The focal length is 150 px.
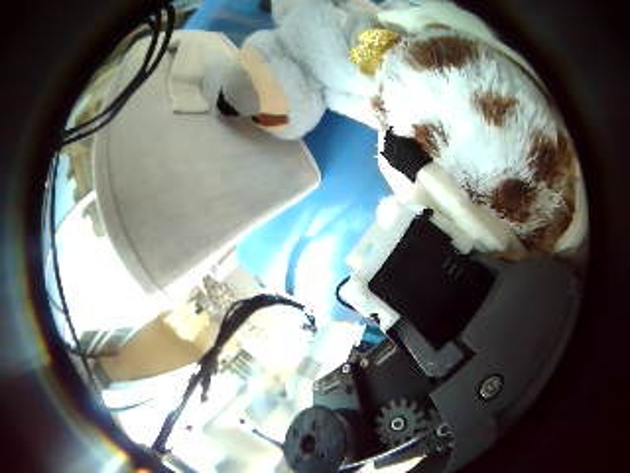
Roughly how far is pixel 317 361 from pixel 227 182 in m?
0.35

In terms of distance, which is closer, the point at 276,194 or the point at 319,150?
the point at 276,194

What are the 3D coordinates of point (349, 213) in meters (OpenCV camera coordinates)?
(0.038, -0.020, 0.155)

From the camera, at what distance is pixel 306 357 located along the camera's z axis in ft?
0.88

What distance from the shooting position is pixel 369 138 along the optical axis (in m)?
0.11

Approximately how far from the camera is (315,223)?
0.602 feet

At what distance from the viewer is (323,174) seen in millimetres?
147

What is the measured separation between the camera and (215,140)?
0.07m

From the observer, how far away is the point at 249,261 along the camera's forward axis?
13.04 inches

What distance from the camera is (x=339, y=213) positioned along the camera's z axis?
16.1cm

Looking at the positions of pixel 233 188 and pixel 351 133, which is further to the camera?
pixel 351 133

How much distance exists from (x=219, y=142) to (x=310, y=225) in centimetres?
13.5

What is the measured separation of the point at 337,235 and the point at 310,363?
0.943 feet

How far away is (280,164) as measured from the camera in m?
0.11

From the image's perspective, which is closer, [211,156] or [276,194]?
[211,156]

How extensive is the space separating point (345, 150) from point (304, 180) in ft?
0.15

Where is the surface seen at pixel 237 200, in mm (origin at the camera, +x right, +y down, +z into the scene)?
(-45, -19, 80)

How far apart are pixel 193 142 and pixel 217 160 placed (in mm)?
19

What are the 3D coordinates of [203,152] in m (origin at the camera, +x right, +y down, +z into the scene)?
(-0.063, -0.045, 0.067)

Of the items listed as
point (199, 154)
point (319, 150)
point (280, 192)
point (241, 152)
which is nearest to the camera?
point (199, 154)

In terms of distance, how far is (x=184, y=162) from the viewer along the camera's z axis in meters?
0.06

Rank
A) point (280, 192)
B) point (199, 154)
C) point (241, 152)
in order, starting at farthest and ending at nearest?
point (280, 192)
point (241, 152)
point (199, 154)
